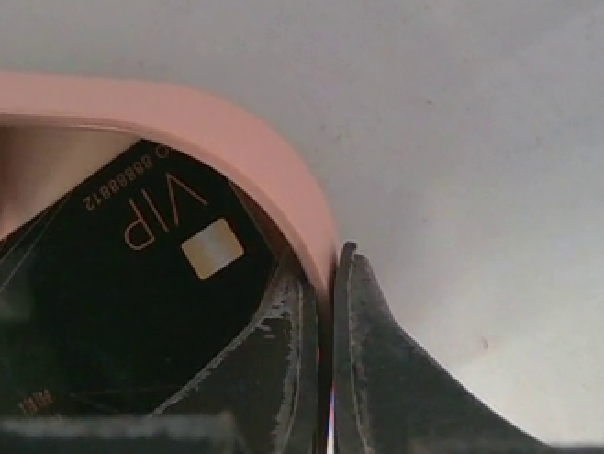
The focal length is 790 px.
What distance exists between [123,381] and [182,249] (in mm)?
33

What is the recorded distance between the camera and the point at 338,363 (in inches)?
3.71

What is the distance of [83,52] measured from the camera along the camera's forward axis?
16.5 centimetres

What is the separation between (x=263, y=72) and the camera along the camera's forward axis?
0.163 m

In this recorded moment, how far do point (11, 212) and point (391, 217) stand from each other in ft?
0.269

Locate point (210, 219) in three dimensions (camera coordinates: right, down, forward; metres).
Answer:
(-0.019, -0.002, 0.165)

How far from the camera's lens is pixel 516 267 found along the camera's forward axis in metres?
0.174

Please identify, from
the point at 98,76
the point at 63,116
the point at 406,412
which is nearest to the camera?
the point at 406,412

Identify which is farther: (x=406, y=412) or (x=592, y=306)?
(x=592, y=306)

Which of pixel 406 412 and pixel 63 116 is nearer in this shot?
pixel 406 412

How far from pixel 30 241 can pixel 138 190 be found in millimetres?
27

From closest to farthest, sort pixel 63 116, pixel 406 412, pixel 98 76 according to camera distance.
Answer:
pixel 406 412 < pixel 63 116 < pixel 98 76

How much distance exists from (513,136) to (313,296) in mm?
68

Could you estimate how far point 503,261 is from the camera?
17.4cm

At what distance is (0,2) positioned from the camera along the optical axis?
163 millimetres

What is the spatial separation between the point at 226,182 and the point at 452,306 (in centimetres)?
5.8

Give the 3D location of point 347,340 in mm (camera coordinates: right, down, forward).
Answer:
(6, 14, 99)

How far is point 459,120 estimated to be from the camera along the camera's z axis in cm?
16.4

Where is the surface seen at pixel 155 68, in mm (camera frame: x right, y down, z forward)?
(-31, -33, 165)

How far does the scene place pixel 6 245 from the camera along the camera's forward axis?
17.4 cm

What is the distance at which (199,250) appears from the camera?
0.167 meters

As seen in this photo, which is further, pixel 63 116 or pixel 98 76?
pixel 98 76

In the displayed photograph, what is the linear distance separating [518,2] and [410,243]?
5.6 centimetres
